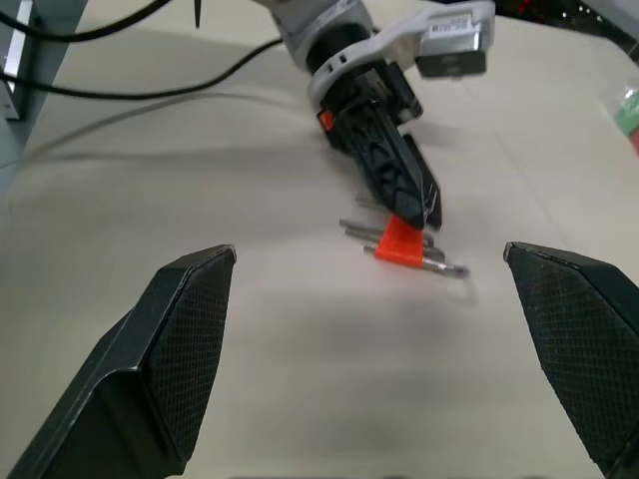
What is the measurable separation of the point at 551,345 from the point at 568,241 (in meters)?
0.28

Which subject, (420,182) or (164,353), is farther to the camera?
(420,182)

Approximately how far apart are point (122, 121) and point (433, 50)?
214mm

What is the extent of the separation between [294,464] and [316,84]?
0.21 meters

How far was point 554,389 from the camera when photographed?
8.2 cm

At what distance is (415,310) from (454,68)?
15.1cm

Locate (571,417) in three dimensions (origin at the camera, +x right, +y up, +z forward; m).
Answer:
(0.050, -0.035, 0.077)

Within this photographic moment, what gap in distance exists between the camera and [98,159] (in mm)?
255

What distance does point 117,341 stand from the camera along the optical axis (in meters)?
0.06

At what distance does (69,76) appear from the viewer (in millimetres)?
294

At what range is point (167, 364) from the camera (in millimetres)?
64

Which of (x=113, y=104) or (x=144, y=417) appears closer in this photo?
(x=144, y=417)

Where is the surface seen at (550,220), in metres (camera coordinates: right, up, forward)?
(0.200, 0.016, 0.334)

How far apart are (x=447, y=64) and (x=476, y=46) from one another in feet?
0.07

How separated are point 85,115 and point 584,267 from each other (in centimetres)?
30.6

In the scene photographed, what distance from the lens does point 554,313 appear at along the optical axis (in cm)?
8.2

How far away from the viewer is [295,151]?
11.33 inches

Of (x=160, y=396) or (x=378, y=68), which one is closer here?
(x=160, y=396)

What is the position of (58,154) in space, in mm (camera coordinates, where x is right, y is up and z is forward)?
(-165, 54, 251)

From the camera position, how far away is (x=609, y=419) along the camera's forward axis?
0.07 metres

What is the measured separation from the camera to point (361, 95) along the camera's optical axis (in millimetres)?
241
